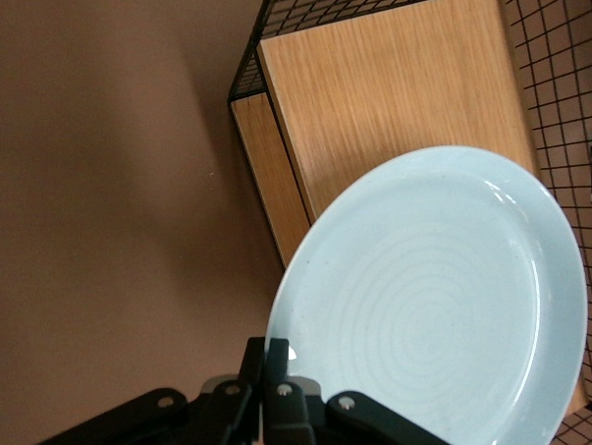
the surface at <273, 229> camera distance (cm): 35
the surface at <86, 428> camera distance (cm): 10
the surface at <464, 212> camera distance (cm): 17
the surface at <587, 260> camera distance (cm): 48
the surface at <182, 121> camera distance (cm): 34
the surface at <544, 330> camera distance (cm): 20
